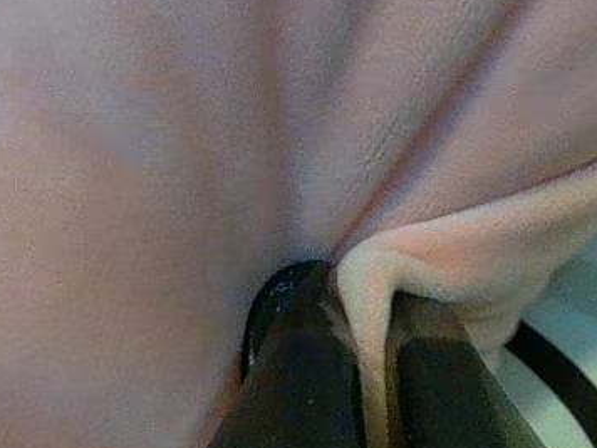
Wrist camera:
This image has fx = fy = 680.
How far is the spot at pixel [441, 262] from me, looking through this camera? Reply in plain English. Answer: Somewhere near 94 mm.
What depth would a depth sensor at the camera report for the spot at pixel [81, 69]? Reply in plain English. Answer: The depth is 85 mm.
Please report the distance between the lens and the spot at pixel [326, 197]. Reply in plain English. Answer: Approximately 97 mm.
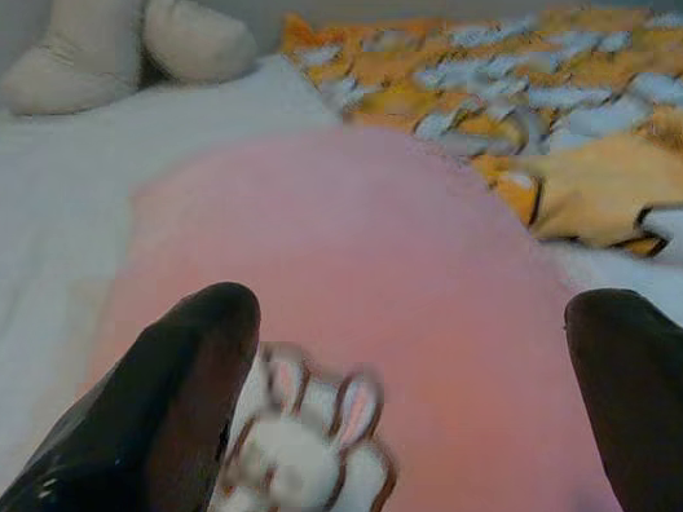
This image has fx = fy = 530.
How far is the spot at pixel [126, 119] from me, looking through this camera? Reply in plain English. Answer: Somewhere near 920 mm.
What depth would a depth sensor at the camera report for the spot at pixel [657, 43]? Reply in plain English. Answer: The depth is 897 mm.
Please report the distance between the lens and the spot at pixel [576, 229]. Reply in plain English. Answer: Approximately 436 mm.
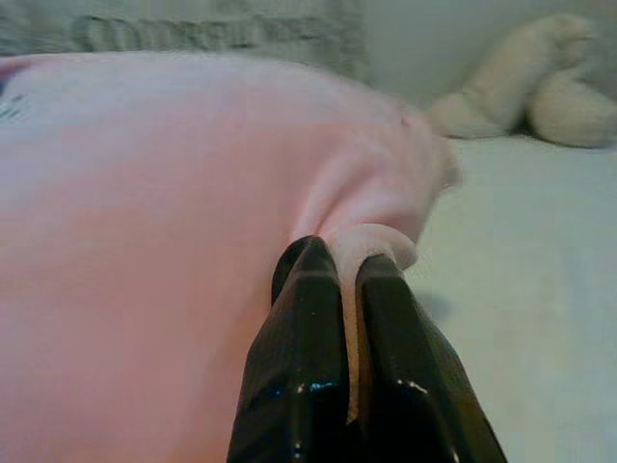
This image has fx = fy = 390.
How far is the spot at pixel [317, 296] from me, looking through this camera? Reply in plain English. Answer: Somewhere near 70 mm.
What depth would a depth sensor at the camera report for the spot at pixel [388, 173]? Reply in plain English. Answer: The depth is 137 mm.
Please report the distance between the lens and the spot at pixel [510, 258]. Reply in plain English. Answer: Approximately 538 mm.
